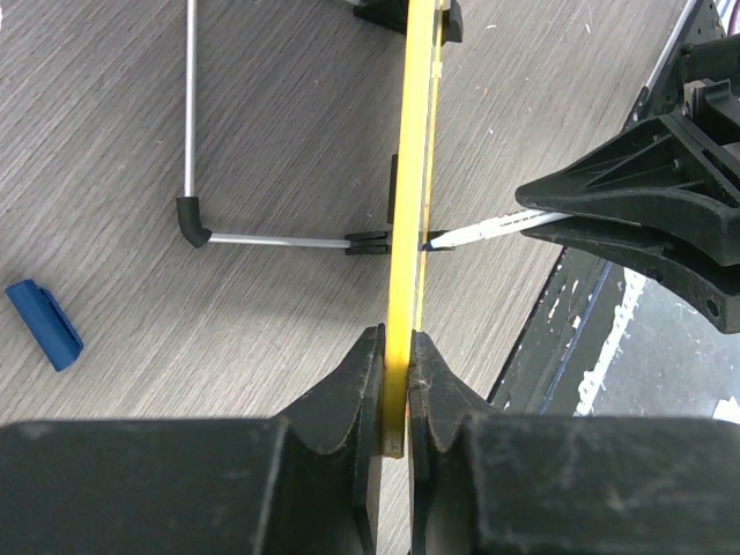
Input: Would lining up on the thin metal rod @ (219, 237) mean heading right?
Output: nope
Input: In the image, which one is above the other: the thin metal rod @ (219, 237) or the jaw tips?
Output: the thin metal rod @ (219, 237)
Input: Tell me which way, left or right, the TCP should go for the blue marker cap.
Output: left
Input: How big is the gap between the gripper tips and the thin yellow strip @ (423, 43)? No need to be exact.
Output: 8 centimeters
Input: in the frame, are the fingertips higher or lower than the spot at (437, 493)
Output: higher
